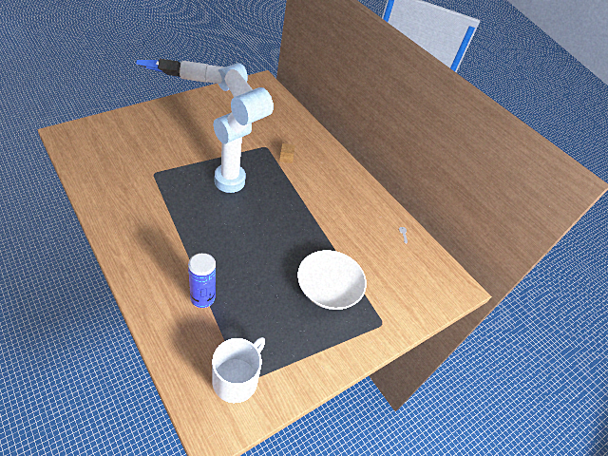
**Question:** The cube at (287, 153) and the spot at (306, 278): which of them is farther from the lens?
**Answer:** cube at (287, 153)

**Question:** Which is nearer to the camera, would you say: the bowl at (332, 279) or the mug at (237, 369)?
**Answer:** mug

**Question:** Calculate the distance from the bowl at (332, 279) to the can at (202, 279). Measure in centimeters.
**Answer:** 31.9

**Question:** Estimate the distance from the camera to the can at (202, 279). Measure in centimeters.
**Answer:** 89.6

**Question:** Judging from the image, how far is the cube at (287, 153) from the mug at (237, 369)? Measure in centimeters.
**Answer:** 61.8

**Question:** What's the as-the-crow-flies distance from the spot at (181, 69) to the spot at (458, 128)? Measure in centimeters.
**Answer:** 76.1

